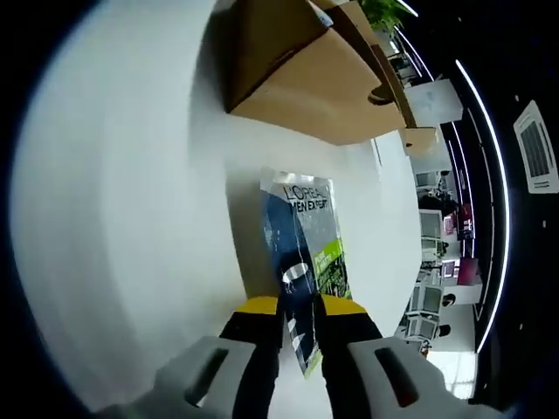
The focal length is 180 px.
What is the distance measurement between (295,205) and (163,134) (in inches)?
4.01

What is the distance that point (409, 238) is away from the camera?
509 mm

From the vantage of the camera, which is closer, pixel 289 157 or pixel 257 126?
pixel 257 126

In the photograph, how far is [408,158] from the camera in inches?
29.00

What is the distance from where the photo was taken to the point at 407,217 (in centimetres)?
51.1

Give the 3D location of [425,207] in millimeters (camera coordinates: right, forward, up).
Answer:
(1736, 1934, 101)

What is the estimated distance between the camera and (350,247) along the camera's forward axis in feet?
0.708

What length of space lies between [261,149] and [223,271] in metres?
0.093

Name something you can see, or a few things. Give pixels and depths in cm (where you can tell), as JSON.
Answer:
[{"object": "box", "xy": [306, 78], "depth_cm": 9.1}, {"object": "table", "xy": [131, 218]}]

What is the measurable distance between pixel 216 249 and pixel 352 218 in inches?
6.83

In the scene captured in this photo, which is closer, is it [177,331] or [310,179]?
[177,331]

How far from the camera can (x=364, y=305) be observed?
0.241 m

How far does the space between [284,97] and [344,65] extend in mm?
47

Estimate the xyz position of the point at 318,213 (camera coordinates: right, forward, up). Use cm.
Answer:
(2.3, 15.6, 0.1)

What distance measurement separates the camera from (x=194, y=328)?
0.084 metres

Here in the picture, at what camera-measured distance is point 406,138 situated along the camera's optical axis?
0.191 metres

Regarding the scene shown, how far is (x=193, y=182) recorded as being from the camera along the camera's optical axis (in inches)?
3.81

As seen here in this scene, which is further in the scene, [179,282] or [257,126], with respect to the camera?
[257,126]
